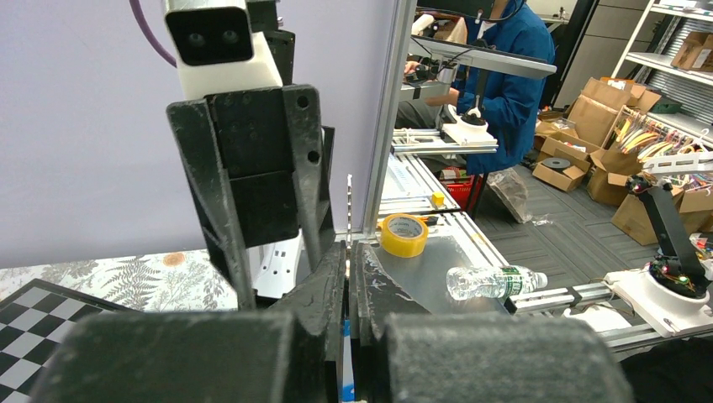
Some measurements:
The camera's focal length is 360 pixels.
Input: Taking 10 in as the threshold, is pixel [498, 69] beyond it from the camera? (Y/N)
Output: Y
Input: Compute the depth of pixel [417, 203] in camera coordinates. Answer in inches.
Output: around 39.4 in
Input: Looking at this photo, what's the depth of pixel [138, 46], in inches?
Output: around 21.8 in
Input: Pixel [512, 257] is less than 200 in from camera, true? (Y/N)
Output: Y
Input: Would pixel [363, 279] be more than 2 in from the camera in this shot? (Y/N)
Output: Y
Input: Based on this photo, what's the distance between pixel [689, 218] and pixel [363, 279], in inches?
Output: around 120.1 in
